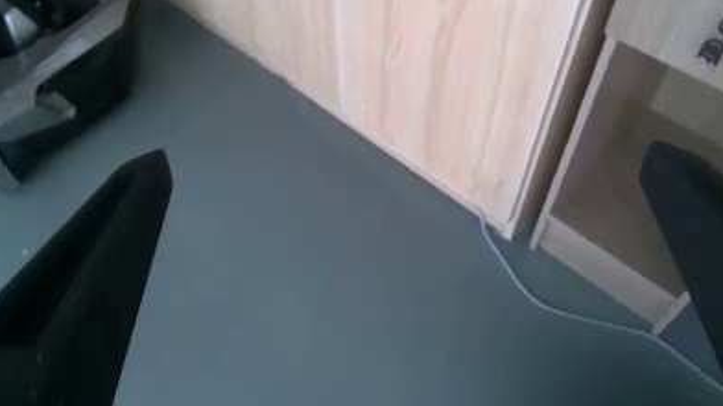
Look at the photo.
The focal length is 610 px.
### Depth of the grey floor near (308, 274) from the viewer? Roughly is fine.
Approximately 1243 mm.

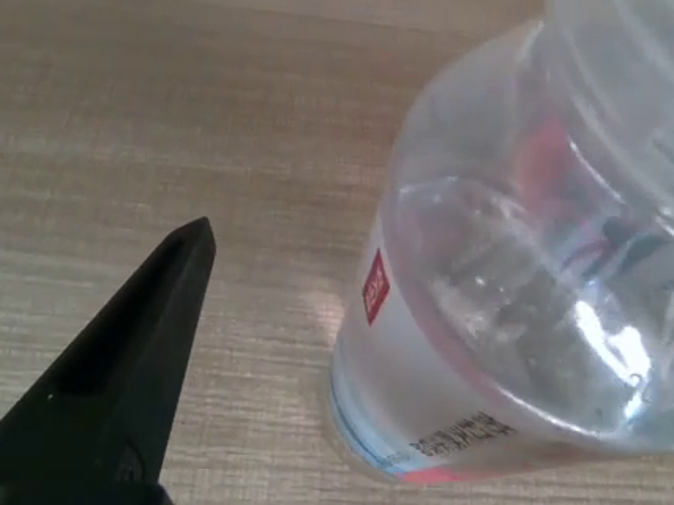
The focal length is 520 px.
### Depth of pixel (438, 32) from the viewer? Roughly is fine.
Approximately 290 mm.

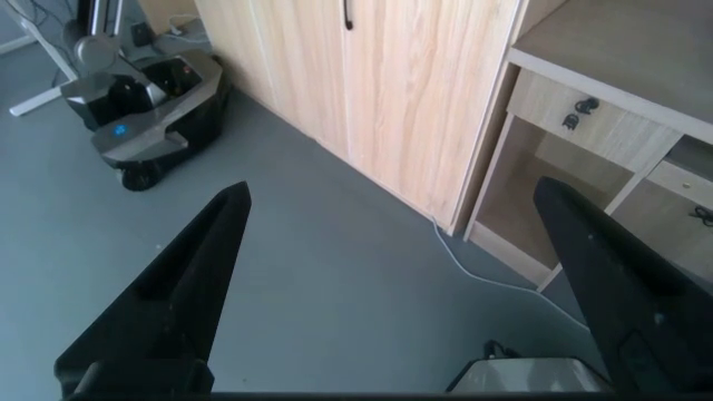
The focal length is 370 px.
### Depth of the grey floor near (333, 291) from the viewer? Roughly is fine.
Approximately 1168 mm.

